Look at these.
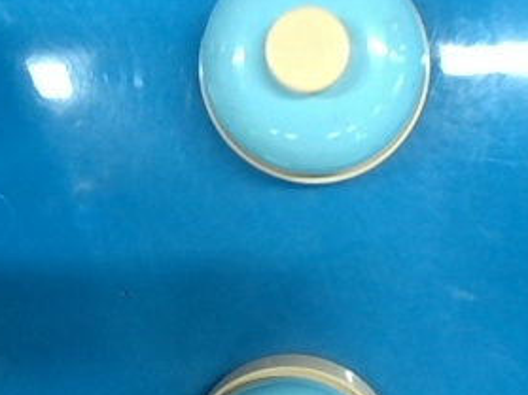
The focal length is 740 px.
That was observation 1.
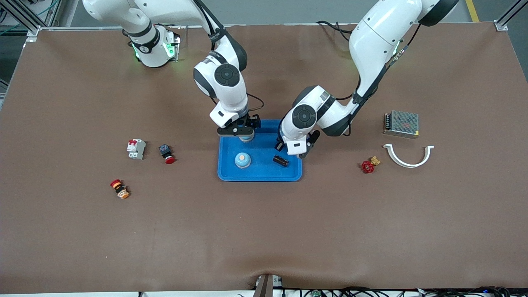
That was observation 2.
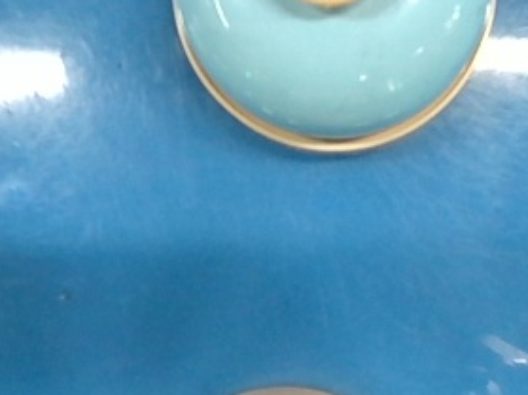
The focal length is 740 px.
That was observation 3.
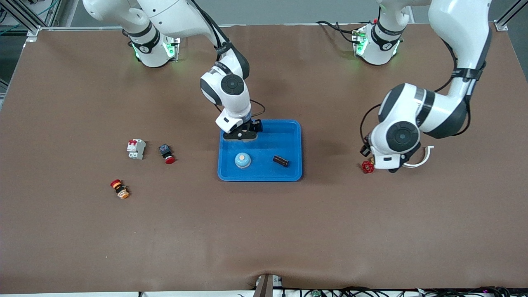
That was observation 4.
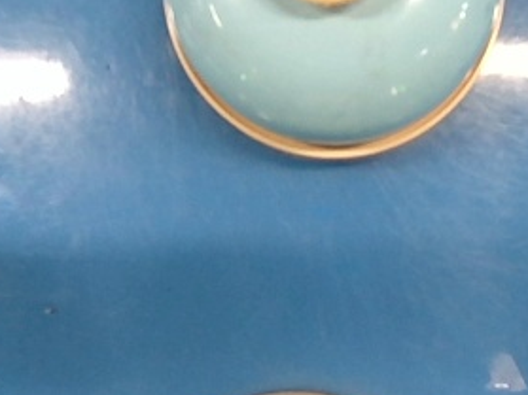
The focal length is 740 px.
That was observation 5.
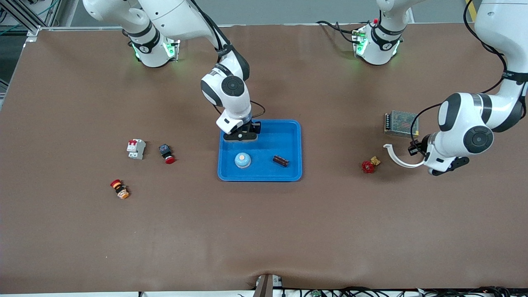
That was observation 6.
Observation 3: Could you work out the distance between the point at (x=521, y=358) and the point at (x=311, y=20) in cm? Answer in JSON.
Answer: {"answer_cm": 8.8}
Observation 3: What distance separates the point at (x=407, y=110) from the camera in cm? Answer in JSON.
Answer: {"answer_cm": 12.9}
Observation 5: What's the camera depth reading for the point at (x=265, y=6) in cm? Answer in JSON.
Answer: {"answer_cm": 11.3}
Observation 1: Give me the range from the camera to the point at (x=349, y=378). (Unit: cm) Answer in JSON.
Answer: {"answer_cm": 21.0}
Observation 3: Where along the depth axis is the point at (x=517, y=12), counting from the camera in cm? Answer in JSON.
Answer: {"answer_cm": 15.3}
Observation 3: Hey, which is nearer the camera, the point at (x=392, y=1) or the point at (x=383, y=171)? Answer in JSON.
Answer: {"answer": "point at (x=392, y=1)"}
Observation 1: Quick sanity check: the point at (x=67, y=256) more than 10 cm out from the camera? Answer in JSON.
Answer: {"answer": true}
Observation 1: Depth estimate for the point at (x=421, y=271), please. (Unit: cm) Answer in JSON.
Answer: {"answer_cm": 21.4}
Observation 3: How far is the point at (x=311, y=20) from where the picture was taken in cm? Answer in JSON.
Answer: {"answer_cm": 11.9}
